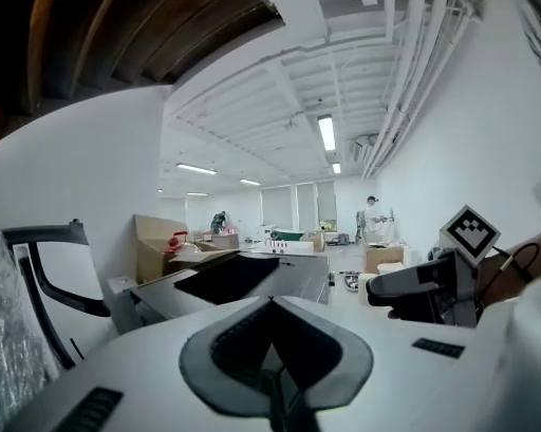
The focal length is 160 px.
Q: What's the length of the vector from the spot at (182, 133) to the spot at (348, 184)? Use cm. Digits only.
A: 462.5
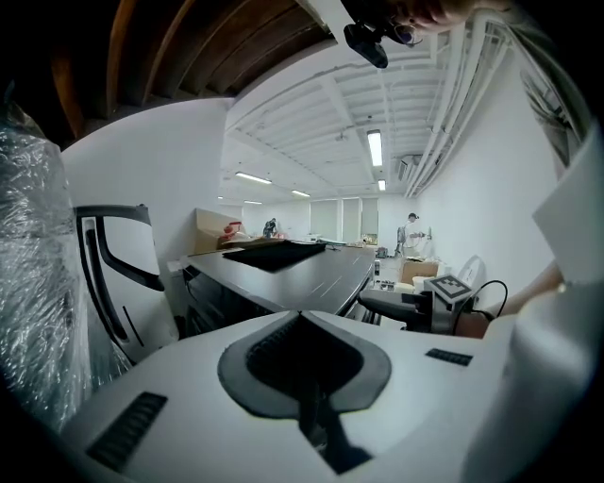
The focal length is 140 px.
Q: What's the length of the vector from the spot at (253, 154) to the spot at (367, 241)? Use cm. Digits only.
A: 438.8
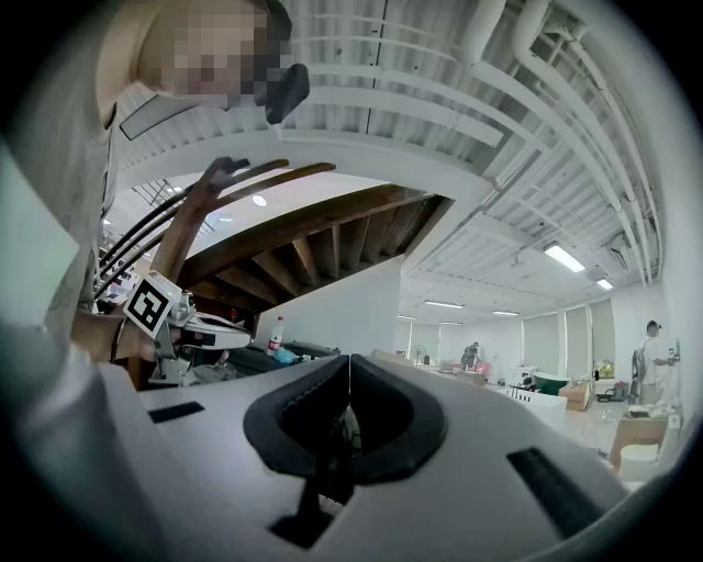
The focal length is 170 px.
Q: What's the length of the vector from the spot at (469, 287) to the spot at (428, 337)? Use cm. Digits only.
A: 339.4
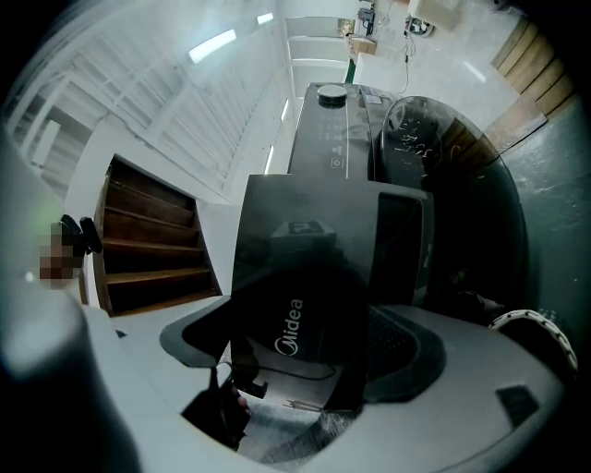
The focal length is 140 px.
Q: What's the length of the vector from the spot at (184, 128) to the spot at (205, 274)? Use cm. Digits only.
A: 192.3
